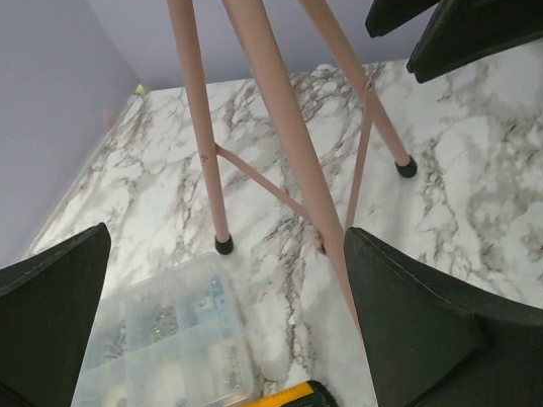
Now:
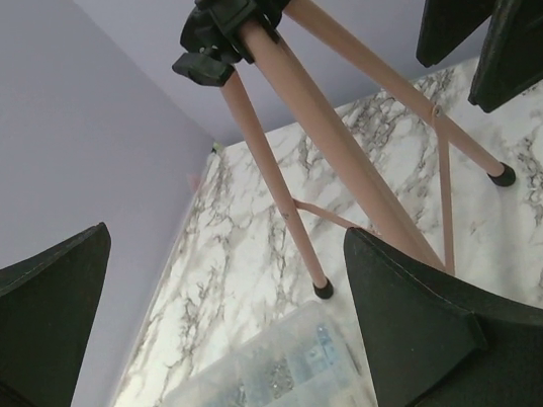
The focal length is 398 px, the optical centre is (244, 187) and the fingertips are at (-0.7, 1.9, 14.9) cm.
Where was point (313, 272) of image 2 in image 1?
[219, 226]
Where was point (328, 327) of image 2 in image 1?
[222, 281]
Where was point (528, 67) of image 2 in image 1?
[465, 46]
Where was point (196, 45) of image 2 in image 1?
out of view
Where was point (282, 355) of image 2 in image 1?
[170, 303]
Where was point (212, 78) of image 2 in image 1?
out of view
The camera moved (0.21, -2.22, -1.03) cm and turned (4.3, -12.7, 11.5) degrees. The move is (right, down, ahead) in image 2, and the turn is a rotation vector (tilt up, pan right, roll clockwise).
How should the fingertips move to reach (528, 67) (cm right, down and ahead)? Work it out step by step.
In image 1: (465, 46)
Lens distortion: small
Without the rotation = (465, 46) rotated by (-4.3, 12.7, -11.5) degrees = (552, 4)
Disparity in y = 4 - 67 = -63 px
Pixels from centre = 4 - 187 = -183 px
Depth = (focal length × move down - pixels from centre × move ahead) / disparity = (398 × (-2.22) - (-183) × (-1.03)) / (-63) = (-883.56 - 188.49) / (-63) = -1072.05 / (-63) = 17.0 cm
Right of the camera ≈ 12.3 cm
Down from the camera ≈ -5.2 cm
Offset = (right, down, depth) - fingertips = (12.3, -5.2, 17.0) - (-0.7, 1.9, 14.9) = (13.0, -7.1, 2.1) cm
Would closing now pinch that exact spot? no
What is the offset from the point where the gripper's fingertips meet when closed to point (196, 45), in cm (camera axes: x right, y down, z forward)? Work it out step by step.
In image 1: out of view, so can't triangulate
Depth ≈ 19.0 cm
Right of the camera = (x - centre x) × depth / focal length = (196 - 244) × 19.0 / 398 = -2.3 cm
Down from the camera = (y - centre y) × depth / focal length = (45 - 187) × 19.0 / 398 = -6.8 cm
Offset = (right, down, depth) - fingertips = (-2.3, -6.8, 19.0) - (-0.7, 1.9, 14.9) = (-1.6, -8.7, 4.1) cm
Would closing now pinch that exact spot? no
